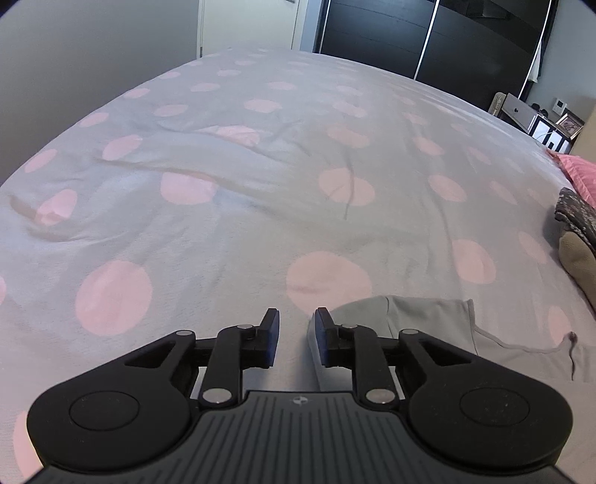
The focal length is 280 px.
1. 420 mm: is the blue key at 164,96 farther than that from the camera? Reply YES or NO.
Not found
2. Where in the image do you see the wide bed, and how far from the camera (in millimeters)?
260,208, 281 mm
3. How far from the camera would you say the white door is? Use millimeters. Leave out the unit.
1594
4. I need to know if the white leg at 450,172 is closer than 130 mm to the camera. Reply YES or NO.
Not found
